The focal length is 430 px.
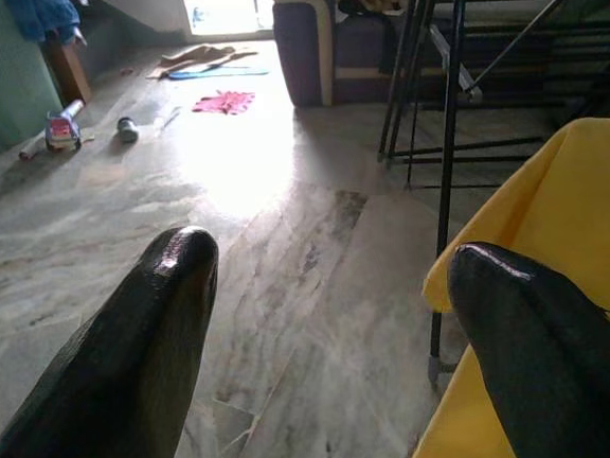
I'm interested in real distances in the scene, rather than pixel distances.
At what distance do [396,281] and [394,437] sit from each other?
14.97 inches

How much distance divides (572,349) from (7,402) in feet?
3.650

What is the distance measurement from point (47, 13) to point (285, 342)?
1.574m

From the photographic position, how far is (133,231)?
1271 mm

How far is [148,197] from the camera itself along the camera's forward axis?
1392mm

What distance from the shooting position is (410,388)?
2.812ft

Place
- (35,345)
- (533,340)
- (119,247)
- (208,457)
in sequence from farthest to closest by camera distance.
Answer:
(119,247) → (35,345) → (208,457) → (533,340)

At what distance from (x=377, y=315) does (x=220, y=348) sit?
1.193 ft

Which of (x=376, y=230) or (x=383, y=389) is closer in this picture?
(x=383, y=389)

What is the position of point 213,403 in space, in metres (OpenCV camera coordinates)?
(-0.184, 0.350, 0.862)

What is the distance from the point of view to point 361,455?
771 mm

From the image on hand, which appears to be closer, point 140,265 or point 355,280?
point 140,265

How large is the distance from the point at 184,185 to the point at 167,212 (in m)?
0.145

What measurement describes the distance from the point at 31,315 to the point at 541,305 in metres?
1.238

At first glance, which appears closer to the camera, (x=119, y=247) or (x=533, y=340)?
(x=533, y=340)

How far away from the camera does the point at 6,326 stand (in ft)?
3.411

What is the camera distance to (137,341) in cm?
6.1

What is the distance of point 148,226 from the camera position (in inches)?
50.66

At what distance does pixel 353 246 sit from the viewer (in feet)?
3.820

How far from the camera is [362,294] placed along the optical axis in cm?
104.1

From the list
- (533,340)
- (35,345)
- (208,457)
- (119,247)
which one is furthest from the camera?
(119,247)

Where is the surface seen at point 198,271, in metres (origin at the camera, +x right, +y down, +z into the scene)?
(-0.021, 0.008, 0.084)

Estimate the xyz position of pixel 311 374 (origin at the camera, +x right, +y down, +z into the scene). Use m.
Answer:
(0.014, 0.304, 0.894)
